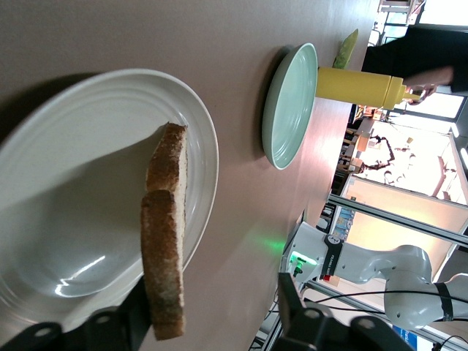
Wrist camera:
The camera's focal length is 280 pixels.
- claw alignment to the mint-green plate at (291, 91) (centimeters): right 10.2, up 18.0
- depth reading for the mint-green plate (centimeters): 47.5
